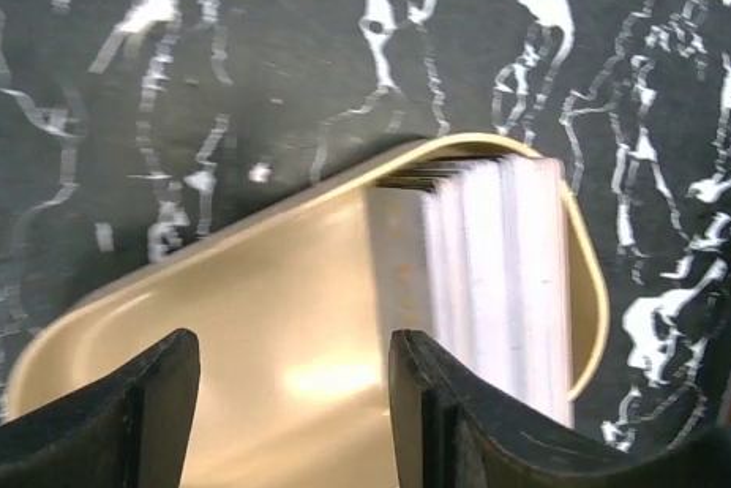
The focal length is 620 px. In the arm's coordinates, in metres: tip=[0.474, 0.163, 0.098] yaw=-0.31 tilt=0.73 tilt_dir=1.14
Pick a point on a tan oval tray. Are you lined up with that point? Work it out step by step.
Tan oval tray: pixel (291, 454)
Spot straight below the gripper: (275, 282)
Error right in the picture ≈ 0.006 m
Error up in the picture ≈ -0.066 m
Picture right, in the arm's axes = (cos(yaw), sin(yaw)) = (cos(-0.31), sin(-0.31)) = (0.952, -0.305)
Picture up, in the arm's axes = (-sin(yaw), cos(yaw)) = (0.305, 0.952)
Move = error right × picture right + error up × picture up = 0.006 × (0.952, -0.305) + (-0.066) × (0.305, 0.952) = (-0.014, -0.065) m
New position = tip + move = (0.474, 0.163) + (-0.014, -0.065) = (0.460, 0.098) m
Length of the move = √((-0.014)² + (-0.065)²) = 0.066 m
Lined up (within 0.02 m)? 0.066 ≥ 0.02, so no
